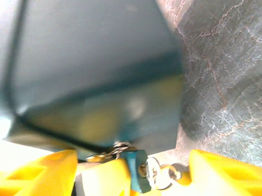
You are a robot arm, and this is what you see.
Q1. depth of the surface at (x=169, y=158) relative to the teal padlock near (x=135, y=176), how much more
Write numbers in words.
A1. fifteen centimetres

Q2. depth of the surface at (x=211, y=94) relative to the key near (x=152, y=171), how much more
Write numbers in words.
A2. three centimetres

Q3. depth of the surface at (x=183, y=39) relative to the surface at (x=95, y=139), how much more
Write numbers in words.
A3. six centimetres

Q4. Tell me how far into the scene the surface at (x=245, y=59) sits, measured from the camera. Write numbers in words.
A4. ten centimetres

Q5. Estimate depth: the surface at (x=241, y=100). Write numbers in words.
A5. ten centimetres

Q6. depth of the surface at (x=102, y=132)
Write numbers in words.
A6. eight centimetres

